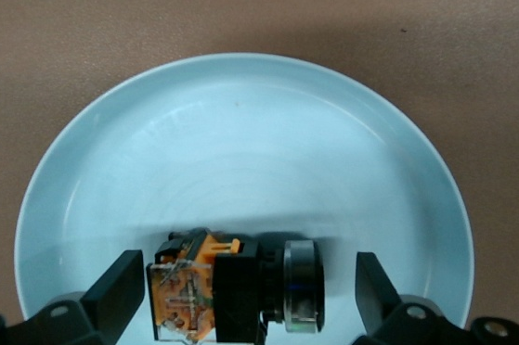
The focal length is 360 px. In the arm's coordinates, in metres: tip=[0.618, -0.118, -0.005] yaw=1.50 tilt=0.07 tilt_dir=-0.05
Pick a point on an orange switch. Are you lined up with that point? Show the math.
Orange switch: at (237, 289)
Going straight down, the gripper lands at: (249, 271)
Gap right in the picture ≈ -0.003 m
Gap up in the picture ≈ 0.009 m, after correcting for the viewing angle (in raw pixels, the point is below the landing spot)
Picture right, in the arm's axes = (cos(yaw), sin(yaw)) = (cos(1.50), sin(1.50)) = (0.071, 0.997)
Picture up, in the arm's axes = (-sin(yaw), cos(yaw)) = (-0.997, 0.071)
Move = gap right × picture right + gap up × picture up = -0.003 × (0.071, 0.997) + 0.009 × (-0.997, 0.071) = (-0.009, -0.002) m
New position = tip + move = (0.618, -0.118) + (-0.009, -0.002) = (0.609, -0.120) m
Length of the move = √((-0.009)² + (-0.002)²) = 0.009 m
Lined up (within 0.02 m)? 0.009 < 0.02, so yes
